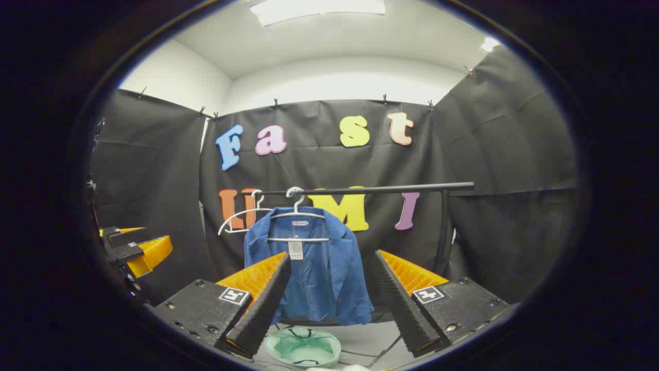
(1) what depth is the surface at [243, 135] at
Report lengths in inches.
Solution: 39.5 in.
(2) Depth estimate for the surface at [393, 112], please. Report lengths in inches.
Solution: 40.4 in.
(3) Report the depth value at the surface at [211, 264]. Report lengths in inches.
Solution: 32.7 in.
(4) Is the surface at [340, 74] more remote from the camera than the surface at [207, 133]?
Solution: Yes.
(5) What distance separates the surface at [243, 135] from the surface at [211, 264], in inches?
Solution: 42.4 in.
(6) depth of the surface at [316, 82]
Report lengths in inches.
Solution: 52.4 in.
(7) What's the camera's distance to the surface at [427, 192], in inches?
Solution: 38.8 in.
